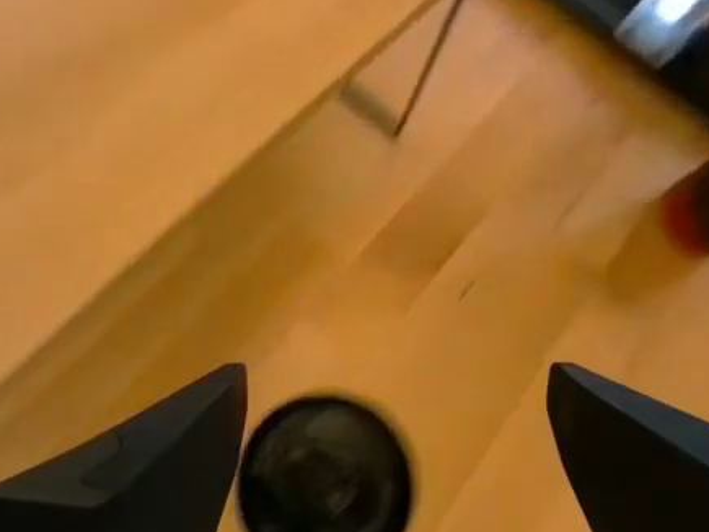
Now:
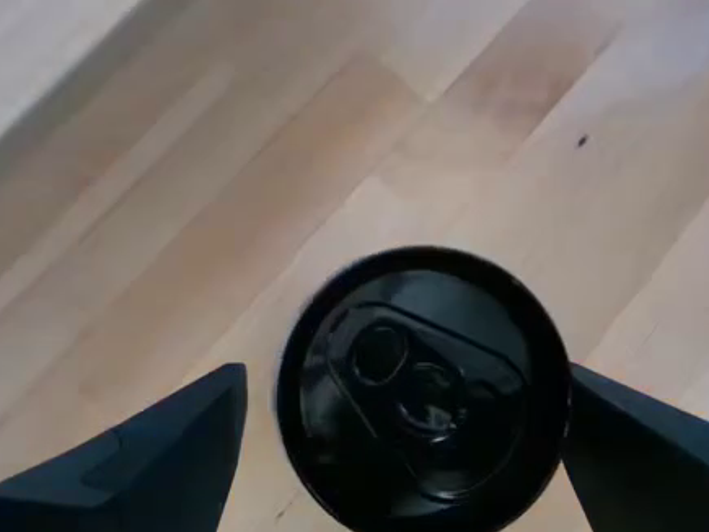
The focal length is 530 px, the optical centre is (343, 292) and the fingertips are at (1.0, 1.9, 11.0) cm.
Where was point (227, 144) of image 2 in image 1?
[188, 296]
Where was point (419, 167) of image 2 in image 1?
[342, 312]
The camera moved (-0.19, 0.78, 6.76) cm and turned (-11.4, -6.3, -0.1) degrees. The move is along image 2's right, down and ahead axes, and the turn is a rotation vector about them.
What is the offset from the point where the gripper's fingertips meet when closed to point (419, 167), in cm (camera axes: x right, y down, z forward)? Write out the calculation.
Same point in image 1: (342, 312)
Lens distortion: small
Without the rotation = (342, 312) rotated by (11.4, 6.3, 0.1) degrees = (401, 206)
Parallax in y = 206 − 167 = 39 px
Pixels from centre = 206 − 292 = -86 px
Depth = (focal length × move down − pixels from centre × move ahead) ÷ parallax = (530 × 0.78 − (-86) × 6.76) ÷ 39 = (413.4 − (-581.36)) ÷ 39 = 994.76 ÷ 39 = 25.5 cm
Right of the camera = (x − centre x) × depth ÷ focal length = (419 − 343) × 25.5 ÷ 530 = 3.7 cm
Down from the camera = (y − centre y) × depth ÷ focal length = (167 − 292) × 25.5 ÷ 530 = -6.0 cm
Offset = (right, down, depth) − fingertips = (3.7, -6.0, 25.5) − (1.0, 1.9, 11.0) = (2.7, -7.9, 14.5) cm
Between the fingers? no
